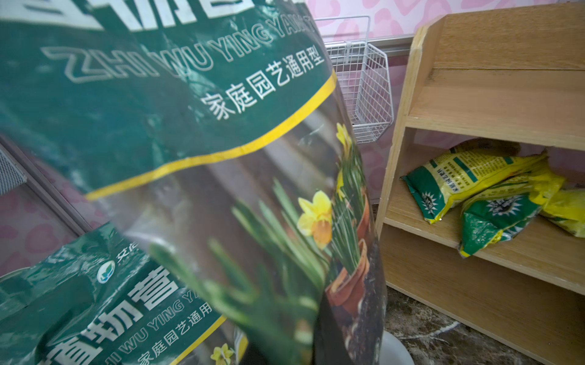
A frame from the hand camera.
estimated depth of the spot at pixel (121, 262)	0.20 meters
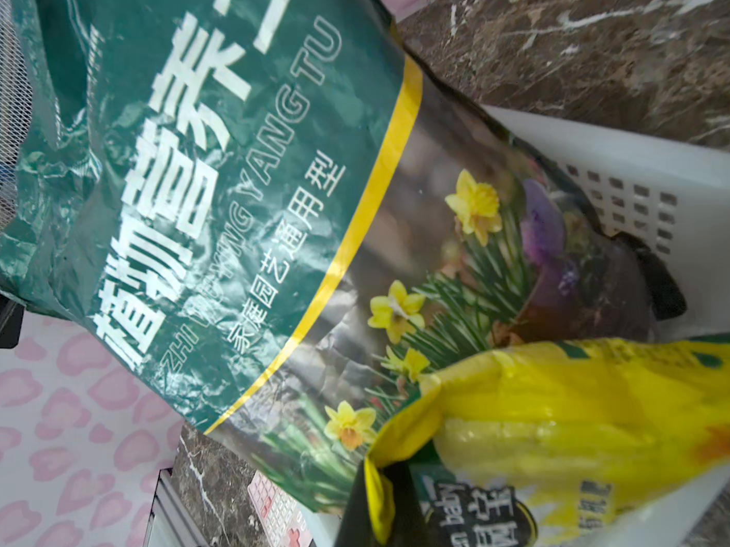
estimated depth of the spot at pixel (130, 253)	0.15 meters
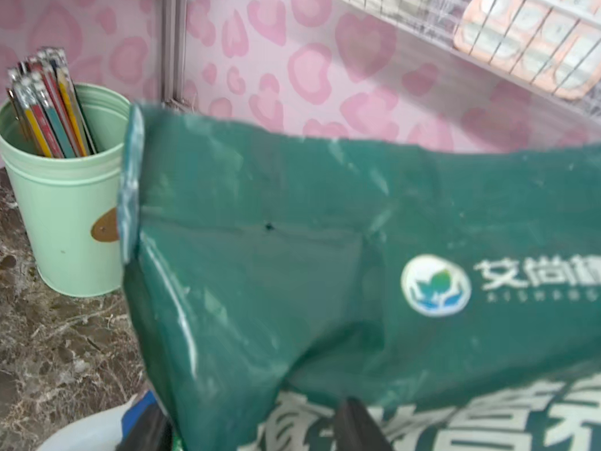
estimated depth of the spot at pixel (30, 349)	0.31 meters
